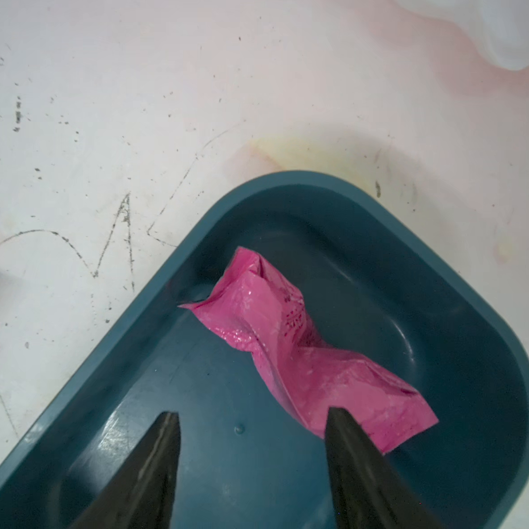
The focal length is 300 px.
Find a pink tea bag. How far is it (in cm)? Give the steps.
Pixel: (252, 312)
Edges: (216, 284), (400, 443)
Size in the image = sqrt((400 - 216)^2 + (443 - 284)^2) = 243 px
Physical size: about 10.9 cm
Depth = focal length * physical size / size in the image = 300 * 10.9 / 243 = 13.5 cm
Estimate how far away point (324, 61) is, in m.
0.20
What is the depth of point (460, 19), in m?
0.21
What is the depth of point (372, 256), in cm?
15.8
